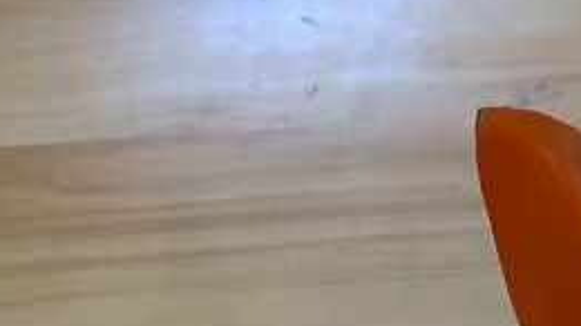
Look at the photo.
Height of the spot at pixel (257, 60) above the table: 0.0 cm
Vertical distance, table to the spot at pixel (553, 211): 16.0 cm
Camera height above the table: 25.7 cm
